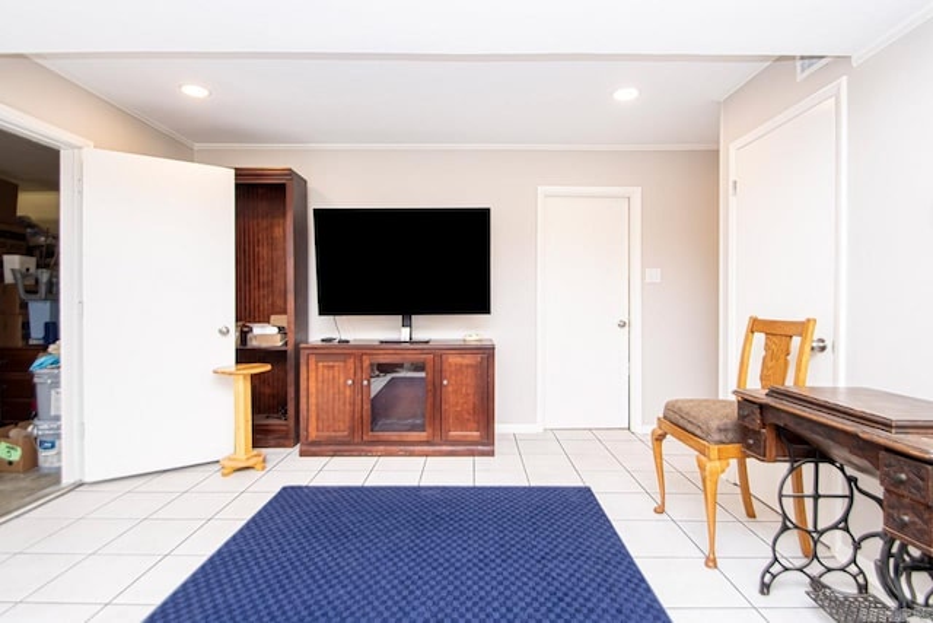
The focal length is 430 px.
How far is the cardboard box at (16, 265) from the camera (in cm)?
339.4
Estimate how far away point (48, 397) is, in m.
2.77
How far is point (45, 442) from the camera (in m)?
2.79
